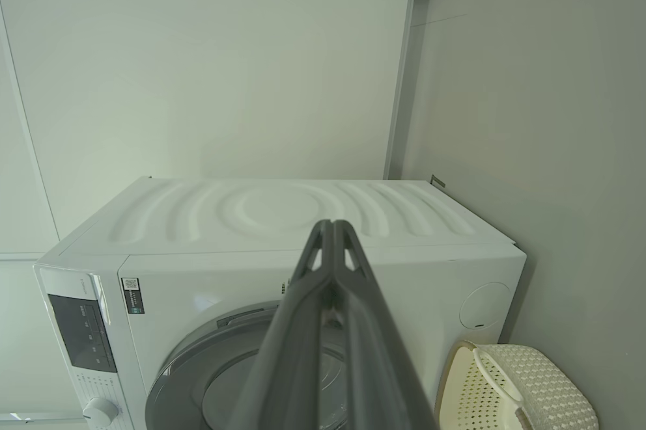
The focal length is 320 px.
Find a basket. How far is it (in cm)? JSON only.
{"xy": [508, 390], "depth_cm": 43.8}
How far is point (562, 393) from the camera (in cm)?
43.6
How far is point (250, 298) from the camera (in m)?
0.484
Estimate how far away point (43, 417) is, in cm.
125.7
